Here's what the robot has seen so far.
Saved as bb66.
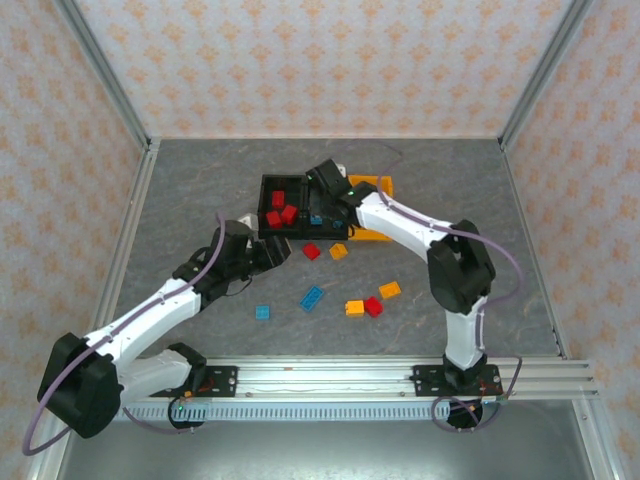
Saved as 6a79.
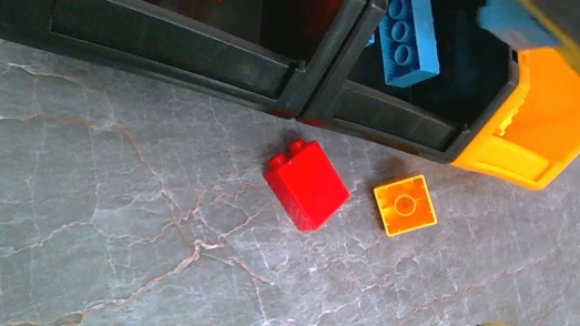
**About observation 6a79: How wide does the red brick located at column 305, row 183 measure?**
35 millimeters

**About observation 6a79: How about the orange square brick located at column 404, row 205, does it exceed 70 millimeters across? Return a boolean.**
false

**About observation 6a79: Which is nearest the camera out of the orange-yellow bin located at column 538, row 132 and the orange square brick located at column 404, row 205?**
the orange square brick

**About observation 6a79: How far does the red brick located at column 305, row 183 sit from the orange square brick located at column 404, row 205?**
73 millimeters

